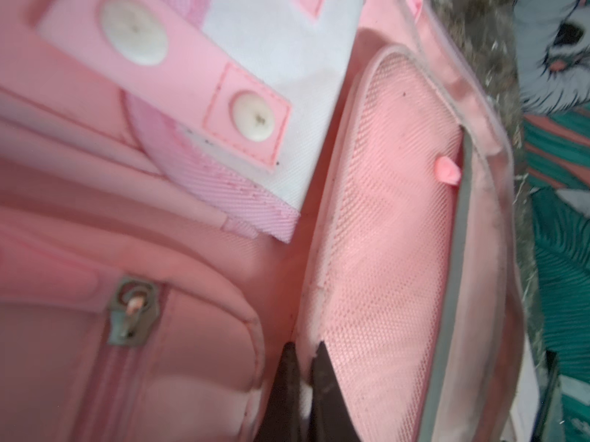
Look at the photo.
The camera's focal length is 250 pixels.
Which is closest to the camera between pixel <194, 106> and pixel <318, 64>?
pixel <194, 106>

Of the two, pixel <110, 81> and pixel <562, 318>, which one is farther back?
pixel <562, 318>

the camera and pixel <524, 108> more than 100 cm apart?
no

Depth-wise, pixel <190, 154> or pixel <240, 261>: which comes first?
pixel <190, 154>

